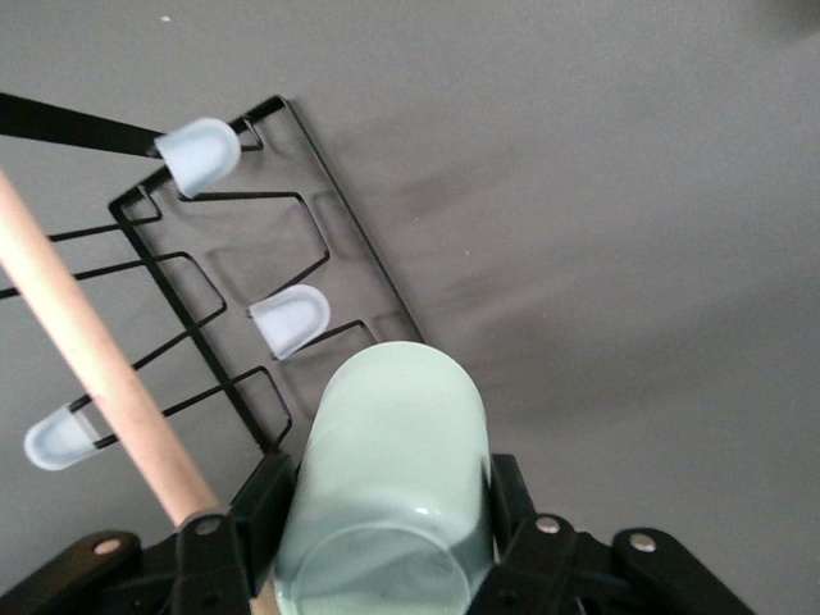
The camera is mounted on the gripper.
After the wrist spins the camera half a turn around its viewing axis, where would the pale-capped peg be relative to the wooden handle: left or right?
left
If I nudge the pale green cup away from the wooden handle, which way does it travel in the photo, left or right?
right
